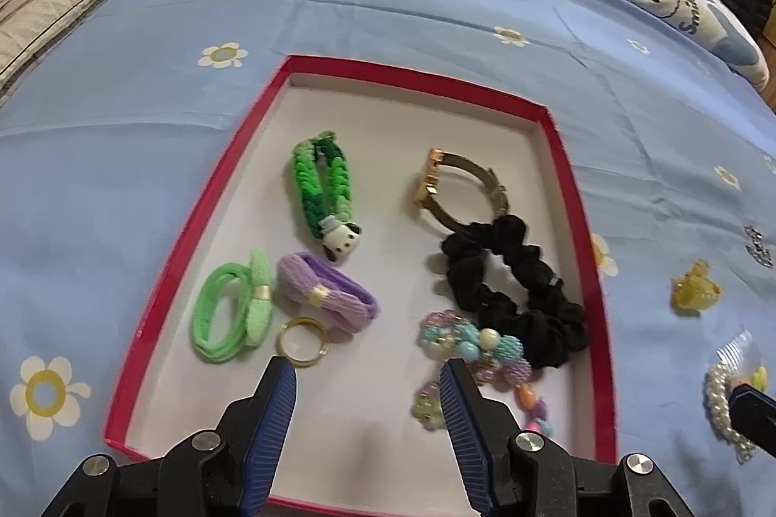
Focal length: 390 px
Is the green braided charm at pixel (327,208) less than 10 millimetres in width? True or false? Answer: False.
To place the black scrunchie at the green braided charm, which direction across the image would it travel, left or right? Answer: Left.
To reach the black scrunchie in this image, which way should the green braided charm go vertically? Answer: Down.
